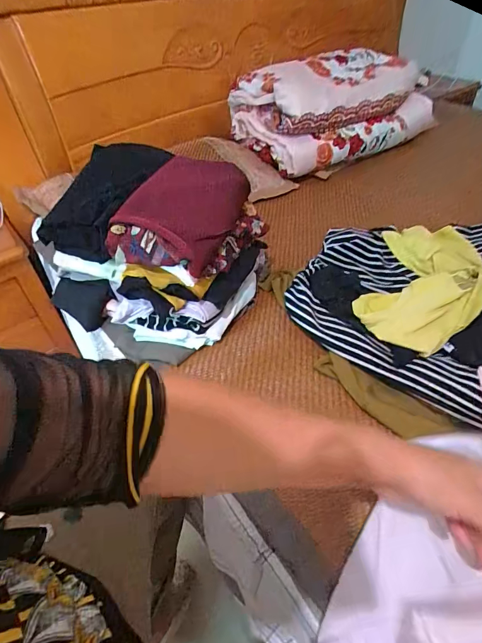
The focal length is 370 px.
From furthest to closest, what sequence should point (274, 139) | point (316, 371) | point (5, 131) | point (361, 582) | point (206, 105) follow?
point (5, 131) > point (206, 105) > point (274, 139) > point (316, 371) > point (361, 582)

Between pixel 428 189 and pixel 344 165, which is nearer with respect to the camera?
pixel 344 165

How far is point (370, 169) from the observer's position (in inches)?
46.23

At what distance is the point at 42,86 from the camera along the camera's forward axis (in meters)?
1.17

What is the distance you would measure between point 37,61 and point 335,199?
0.97 meters

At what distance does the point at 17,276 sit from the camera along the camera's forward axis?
100.2cm

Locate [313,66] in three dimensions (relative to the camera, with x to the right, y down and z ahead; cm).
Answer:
(21.2, -74.1, 108.3)

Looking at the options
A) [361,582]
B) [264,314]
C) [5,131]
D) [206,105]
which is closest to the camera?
[361,582]

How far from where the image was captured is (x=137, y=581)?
0.49 meters

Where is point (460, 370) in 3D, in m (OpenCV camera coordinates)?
(0.348, 0.078, 0.590)

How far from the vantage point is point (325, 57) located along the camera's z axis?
43.95 inches

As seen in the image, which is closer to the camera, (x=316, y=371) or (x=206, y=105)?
(x=316, y=371)

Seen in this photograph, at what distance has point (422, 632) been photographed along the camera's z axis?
13.42 inches

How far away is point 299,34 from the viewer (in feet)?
3.63

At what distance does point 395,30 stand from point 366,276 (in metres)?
1.16

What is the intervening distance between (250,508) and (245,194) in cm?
52.0

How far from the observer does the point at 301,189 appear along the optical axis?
3.648 feet

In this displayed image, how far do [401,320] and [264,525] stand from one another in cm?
39.6

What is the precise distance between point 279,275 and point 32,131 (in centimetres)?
115.3

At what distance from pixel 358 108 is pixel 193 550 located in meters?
1.26

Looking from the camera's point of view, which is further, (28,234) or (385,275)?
(28,234)

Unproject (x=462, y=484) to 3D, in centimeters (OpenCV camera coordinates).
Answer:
(16.9, 12.4, 28.3)

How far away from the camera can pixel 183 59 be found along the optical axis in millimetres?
1094
